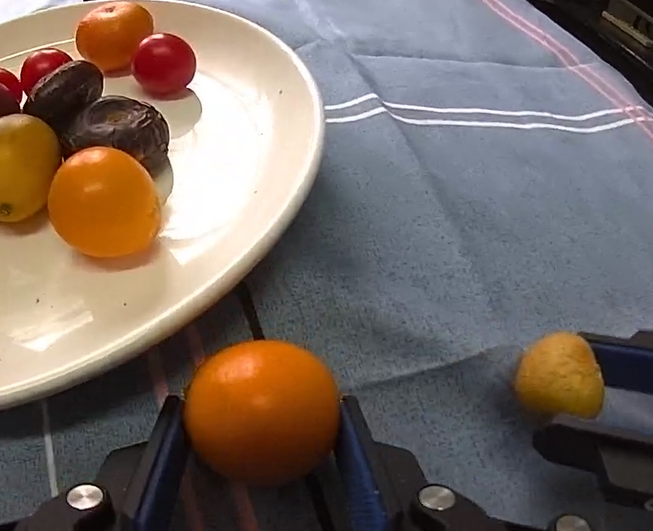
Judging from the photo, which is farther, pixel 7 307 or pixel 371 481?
pixel 7 307

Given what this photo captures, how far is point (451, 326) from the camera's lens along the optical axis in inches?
6.02

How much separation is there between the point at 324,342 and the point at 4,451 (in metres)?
0.105

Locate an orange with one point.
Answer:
(261, 411)

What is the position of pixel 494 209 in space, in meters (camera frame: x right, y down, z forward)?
(0.077, -0.026, 0.202)

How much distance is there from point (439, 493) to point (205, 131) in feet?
0.564

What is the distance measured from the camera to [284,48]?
198 millimetres

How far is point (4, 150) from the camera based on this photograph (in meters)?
0.129

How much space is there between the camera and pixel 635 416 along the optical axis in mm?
138

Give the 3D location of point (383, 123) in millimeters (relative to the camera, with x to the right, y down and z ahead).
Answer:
(29, -70, 224)

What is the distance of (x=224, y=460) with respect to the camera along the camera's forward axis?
0.098m

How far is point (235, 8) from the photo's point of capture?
0.312m

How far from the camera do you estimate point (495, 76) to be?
29.8 centimetres

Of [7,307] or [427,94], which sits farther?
[427,94]

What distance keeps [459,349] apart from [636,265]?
0.134 m

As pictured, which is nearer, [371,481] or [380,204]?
[371,481]

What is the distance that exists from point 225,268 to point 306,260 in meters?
0.050

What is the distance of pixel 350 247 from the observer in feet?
0.563
